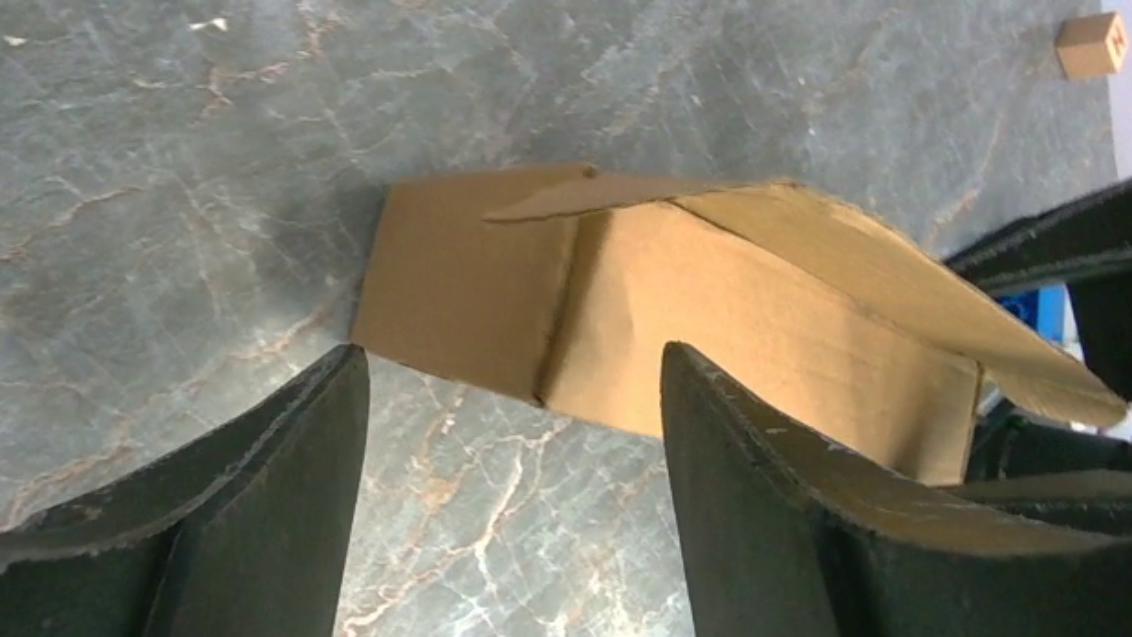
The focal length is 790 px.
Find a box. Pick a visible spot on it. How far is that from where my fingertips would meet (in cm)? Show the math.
Where the fingertips would meet: at (511, 361), depth ≈ 14.9 cm
Box: at (550, 268), depth ≈ 16.2 cm
Ahead = object depth − fingertip depth = 16.2 − 14.9 = 1.3 cm
Right of the fingertips ≈ 0.8 cm
Down from the fingertips ≈ -1.7 cm
Straight-line distance = √(ahead² + right² + down²) = √(1.3² + 0.8² + (-1.7)²) = 2.3 cm
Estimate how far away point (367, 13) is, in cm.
23.2
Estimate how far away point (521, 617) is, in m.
0.273
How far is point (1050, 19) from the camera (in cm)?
52.7
